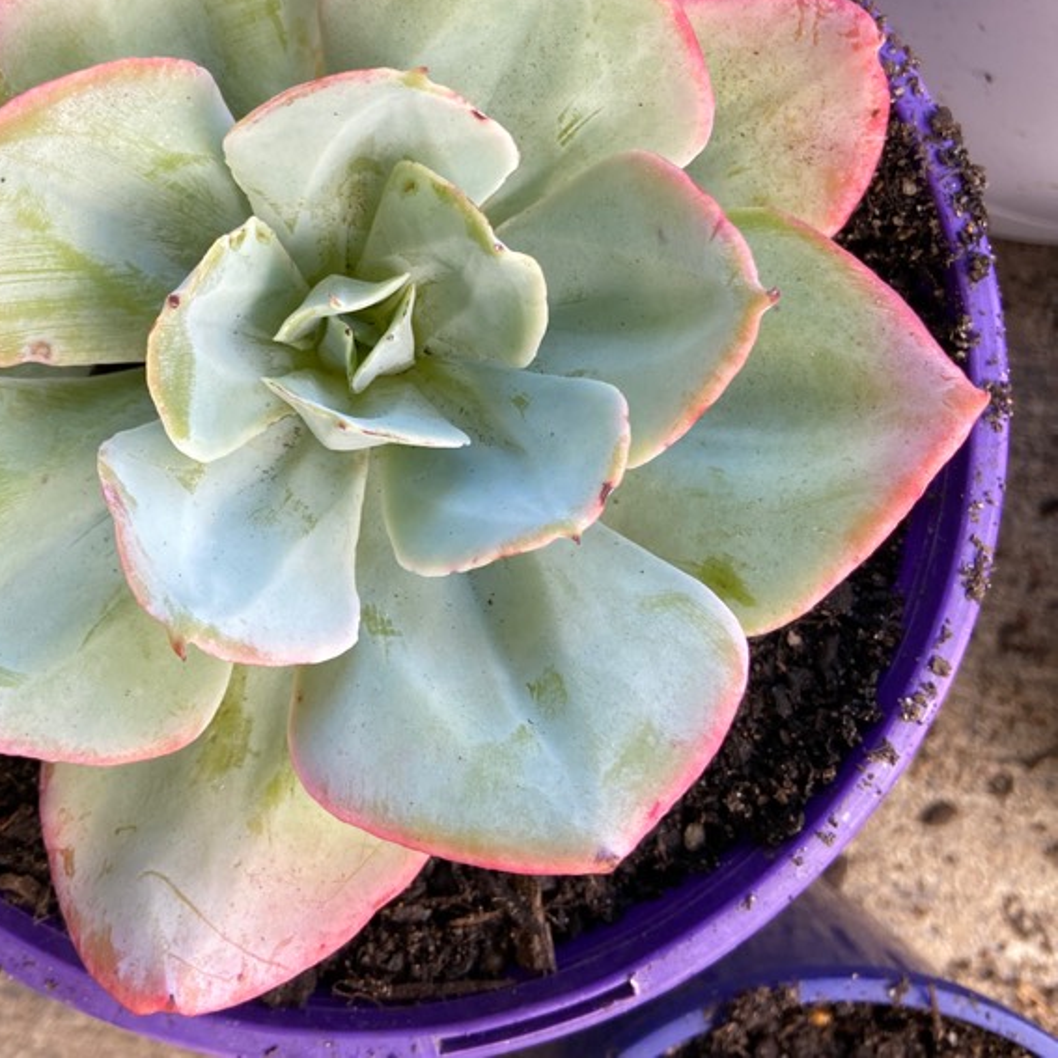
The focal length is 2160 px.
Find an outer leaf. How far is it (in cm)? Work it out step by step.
Position in the image: (523, 704)
Edge pixels: (295, 749), (743, 663)
Apparent size = √((743 − 295)² + (749 − 663)²) = 456 px
Real size ≈ 5.0 cm
Distance from the camera = focal length × real size / apparent size = 2160 × 5.0 / 456 = 23.7 cm
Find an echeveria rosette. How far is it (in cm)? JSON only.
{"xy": [346, 383], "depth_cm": 24.6}
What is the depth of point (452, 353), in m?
0.246
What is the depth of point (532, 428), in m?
0.235
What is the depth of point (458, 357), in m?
0.246
